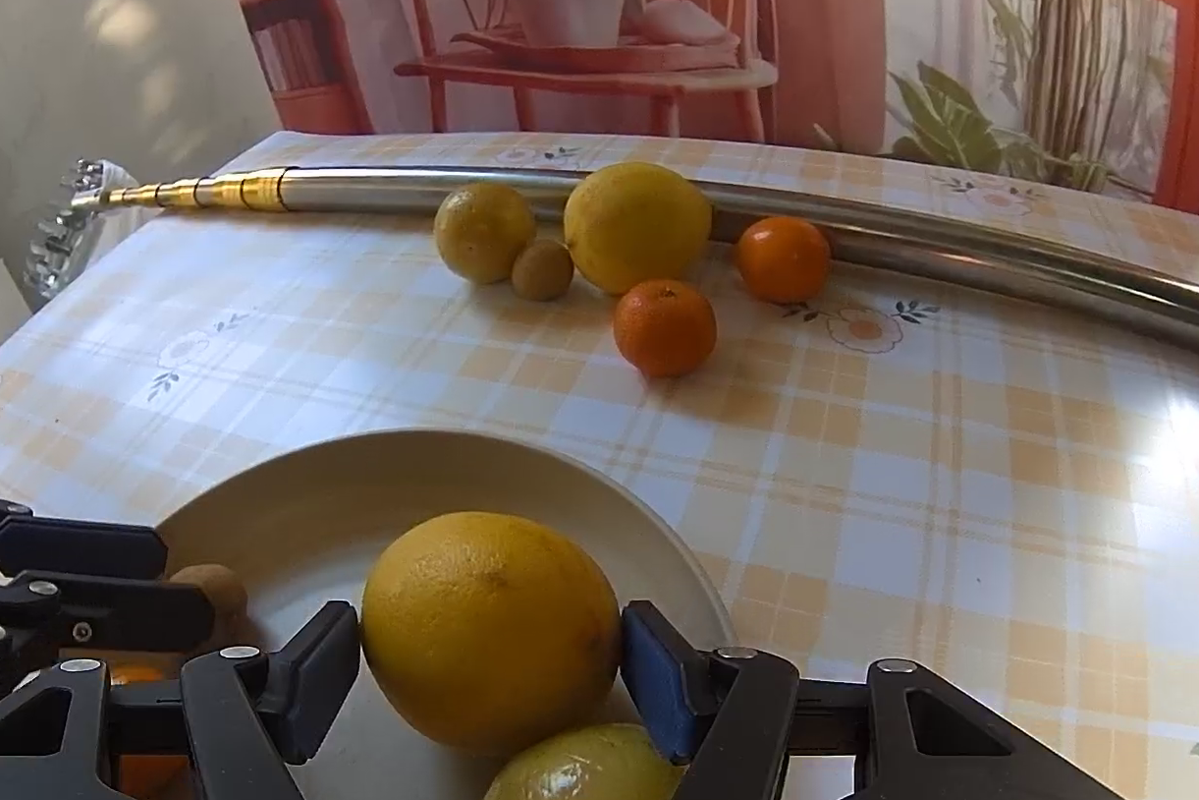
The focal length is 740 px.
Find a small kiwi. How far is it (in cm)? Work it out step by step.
Position in the image: (544, 270)
Edge pixels: (542, 239), (542, 302)
Apparent size = 302 - 239 = 63 px
Real size ≈ 2.7 cm
Depth = focal length × real size / apparent size = 740 × 2.7 / 63 = 31.7 cm
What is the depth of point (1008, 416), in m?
0.213
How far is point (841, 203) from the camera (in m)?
0.277
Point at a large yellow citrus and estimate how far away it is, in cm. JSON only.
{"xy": [492, 627], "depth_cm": 11.9}
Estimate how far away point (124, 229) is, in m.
0.558
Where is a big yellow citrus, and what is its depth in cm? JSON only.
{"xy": [637, 229], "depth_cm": 27.3}
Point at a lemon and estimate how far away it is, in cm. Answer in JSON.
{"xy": [583, 774], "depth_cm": 10.9}
